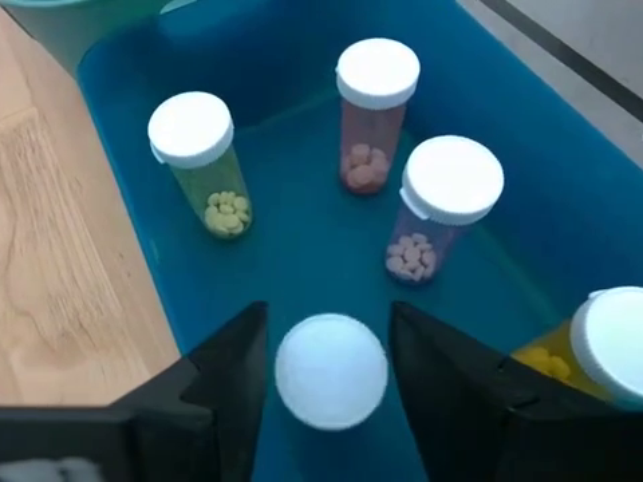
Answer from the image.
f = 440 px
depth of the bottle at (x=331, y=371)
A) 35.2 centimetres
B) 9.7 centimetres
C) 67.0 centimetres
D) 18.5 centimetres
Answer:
B) 9.7 centimetres
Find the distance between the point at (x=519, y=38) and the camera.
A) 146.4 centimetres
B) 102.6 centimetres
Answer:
A) 146.4 centimetres
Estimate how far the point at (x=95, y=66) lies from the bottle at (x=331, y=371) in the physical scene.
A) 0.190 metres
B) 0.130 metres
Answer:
B) 0.130 metres
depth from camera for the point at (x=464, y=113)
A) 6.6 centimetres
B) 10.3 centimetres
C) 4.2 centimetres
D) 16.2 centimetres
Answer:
D) 16.2 centimetres
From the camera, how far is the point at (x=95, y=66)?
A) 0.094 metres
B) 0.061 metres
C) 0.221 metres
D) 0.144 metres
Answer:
D) 0.144 metres
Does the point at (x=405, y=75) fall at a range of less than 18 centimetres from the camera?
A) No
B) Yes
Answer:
B) Yes
